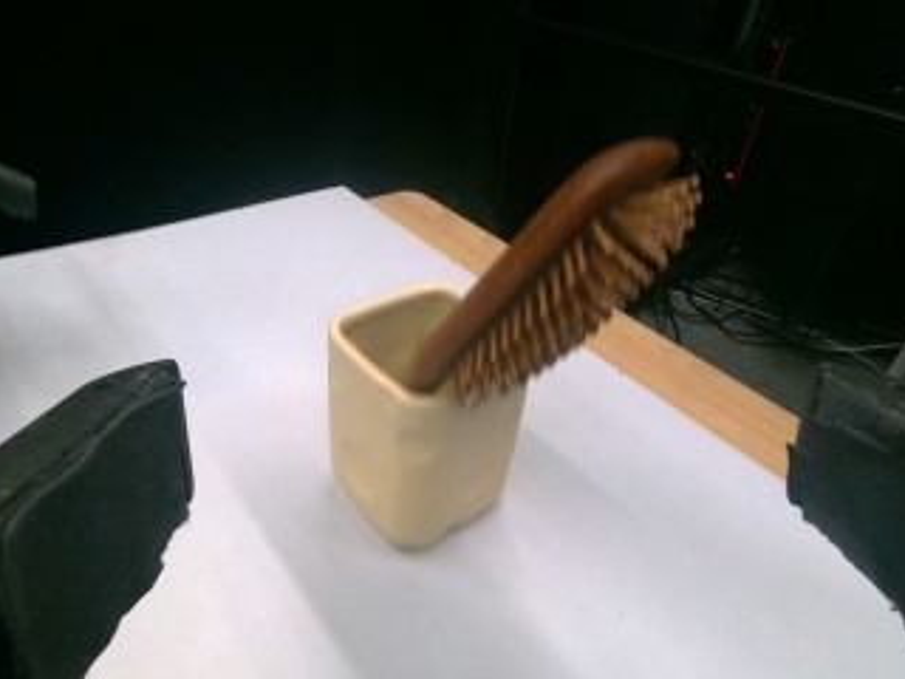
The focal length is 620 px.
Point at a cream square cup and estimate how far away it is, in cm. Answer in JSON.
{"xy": [419, 445], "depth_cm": 27.7}
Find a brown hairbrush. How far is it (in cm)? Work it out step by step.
Pixel: (592, 247)
Opposite edges: (515, 238), (601, 324)
Apparent size = √((601 - 515)² + (324 - 238)²) = 122 px
Real size ≈ 4.2 cm
Distance from the camera = focal length × real size / apparent size = 620 × 4.2 / 122 = 21.3 cm
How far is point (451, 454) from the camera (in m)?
0.288
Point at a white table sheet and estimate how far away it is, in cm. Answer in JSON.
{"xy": [646, 567], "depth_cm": 33.1}
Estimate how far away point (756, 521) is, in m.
0.362
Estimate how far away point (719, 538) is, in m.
0.350
